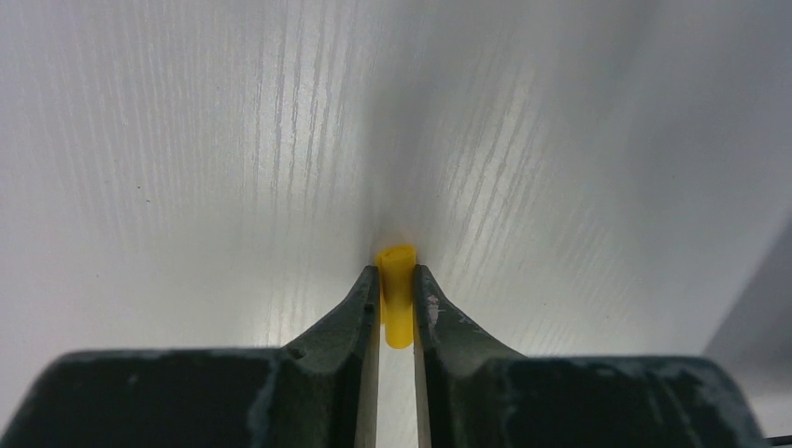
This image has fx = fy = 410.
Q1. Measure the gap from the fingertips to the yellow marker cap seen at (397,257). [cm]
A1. 1.0

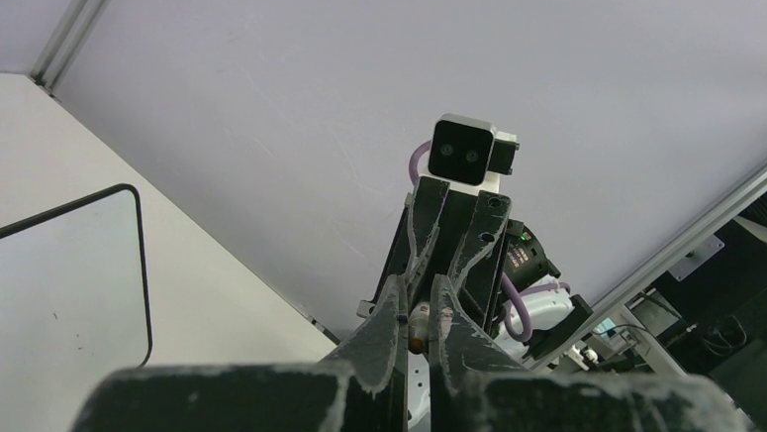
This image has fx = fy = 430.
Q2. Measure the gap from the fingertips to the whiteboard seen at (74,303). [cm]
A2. 35.6

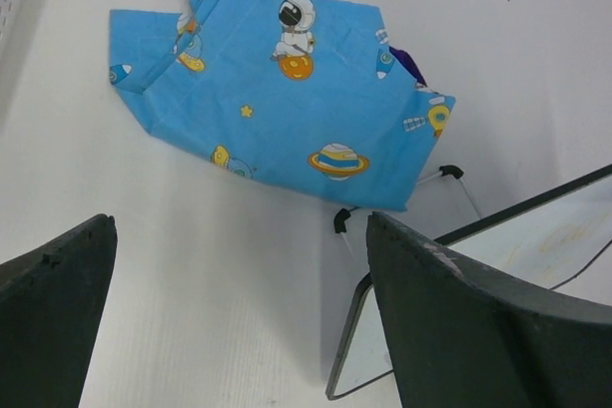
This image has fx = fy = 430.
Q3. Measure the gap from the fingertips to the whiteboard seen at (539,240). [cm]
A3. 25.7

